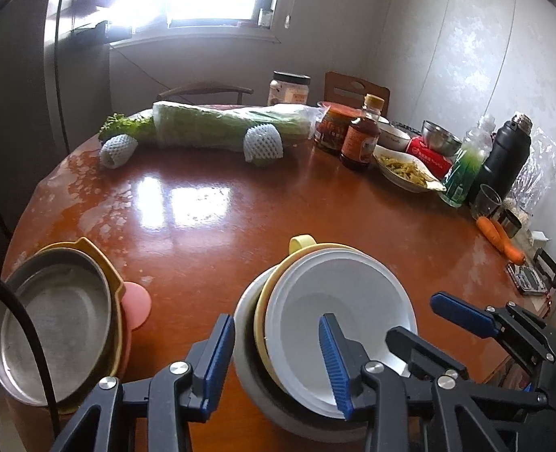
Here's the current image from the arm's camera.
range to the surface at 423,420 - 0.053m
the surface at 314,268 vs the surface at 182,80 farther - the surface at 182,80
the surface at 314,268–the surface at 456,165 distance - 0.481m
